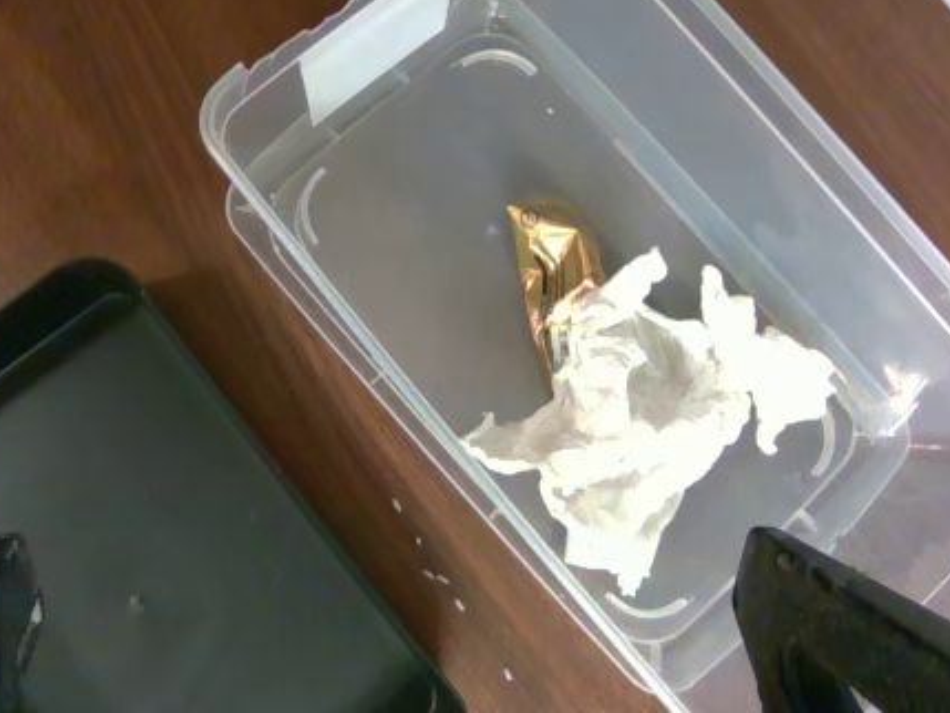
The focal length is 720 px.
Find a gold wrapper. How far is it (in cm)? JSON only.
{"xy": [556, 251], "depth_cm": 33.3}
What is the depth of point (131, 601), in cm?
32.8
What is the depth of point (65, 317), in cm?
33.7
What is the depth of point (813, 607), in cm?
7.9
